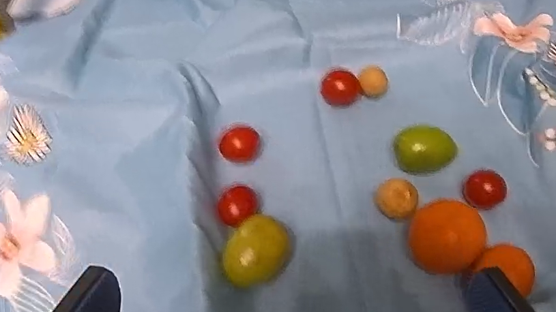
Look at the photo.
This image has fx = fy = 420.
| depth to the yellow-green fruit located at (258, 248) | 225mm |
| the yellow-green fruit located at (258, 248) grasp width | 44mm |
